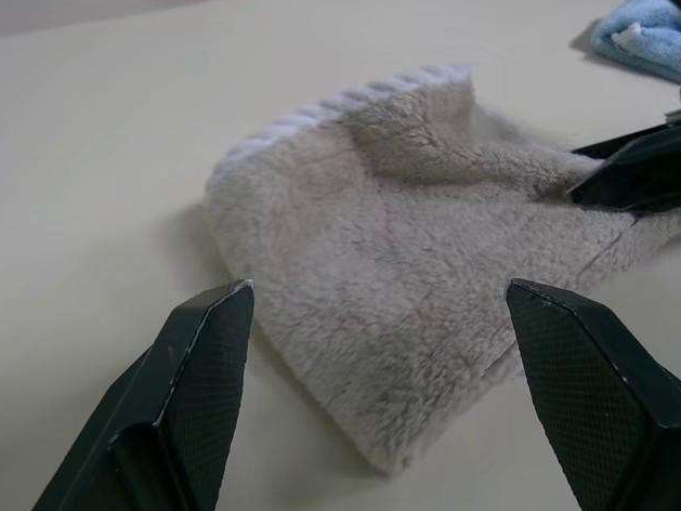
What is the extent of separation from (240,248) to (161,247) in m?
0.044

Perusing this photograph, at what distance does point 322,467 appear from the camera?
0.117 meters

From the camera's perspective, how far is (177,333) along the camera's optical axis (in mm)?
70

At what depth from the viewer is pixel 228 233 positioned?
14.3 centimetres

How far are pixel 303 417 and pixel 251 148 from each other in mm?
89

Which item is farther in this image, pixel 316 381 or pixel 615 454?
pixel 316 381

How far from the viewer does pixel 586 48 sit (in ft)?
1.274

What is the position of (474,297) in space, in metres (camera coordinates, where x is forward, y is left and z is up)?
(0.141, -0.044, -0.014)

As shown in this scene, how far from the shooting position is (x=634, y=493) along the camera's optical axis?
0.198 ft

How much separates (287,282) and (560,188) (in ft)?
0.372

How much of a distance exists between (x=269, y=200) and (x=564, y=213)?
0.113 meters

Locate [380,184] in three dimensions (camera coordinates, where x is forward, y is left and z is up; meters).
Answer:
(0.174, -0.016, 0.029)

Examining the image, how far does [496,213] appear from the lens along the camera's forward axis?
168mm

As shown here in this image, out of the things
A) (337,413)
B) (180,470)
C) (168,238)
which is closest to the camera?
(180,470)

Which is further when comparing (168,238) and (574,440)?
(168,238)

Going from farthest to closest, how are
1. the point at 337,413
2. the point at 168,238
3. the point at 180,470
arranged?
1. the point at 168,238
2. the point at 337,413
3. the point at 180,470

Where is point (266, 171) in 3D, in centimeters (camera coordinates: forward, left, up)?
(14.5, 2.5, 2.8)

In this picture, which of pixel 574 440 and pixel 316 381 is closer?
pixel 574 440

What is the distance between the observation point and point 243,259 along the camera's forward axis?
14.1cm

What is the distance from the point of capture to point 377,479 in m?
0.116

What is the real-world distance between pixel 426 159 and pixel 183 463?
13.7 cm

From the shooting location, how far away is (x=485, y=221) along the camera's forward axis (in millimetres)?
166
